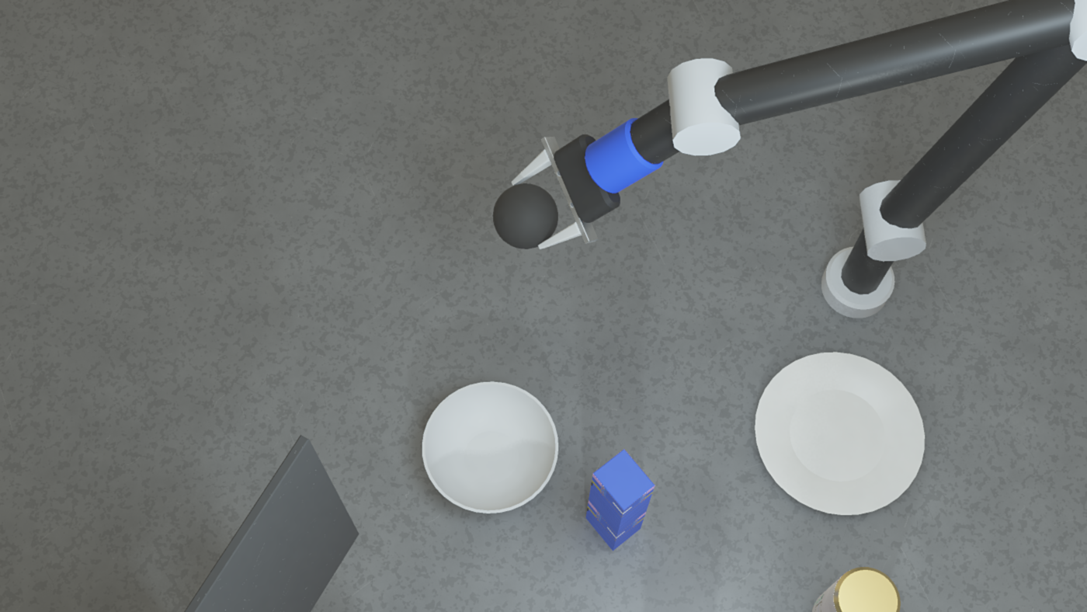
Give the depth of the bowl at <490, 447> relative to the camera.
1.51 m

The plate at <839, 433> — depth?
1.52 m

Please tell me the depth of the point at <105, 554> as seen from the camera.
1.47 m

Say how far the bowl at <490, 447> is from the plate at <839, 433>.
0.39 m

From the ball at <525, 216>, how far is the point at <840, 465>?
0.47 m

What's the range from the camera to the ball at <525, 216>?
1.34 m

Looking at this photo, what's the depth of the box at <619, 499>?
1.30 m

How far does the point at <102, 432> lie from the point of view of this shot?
1.52 m

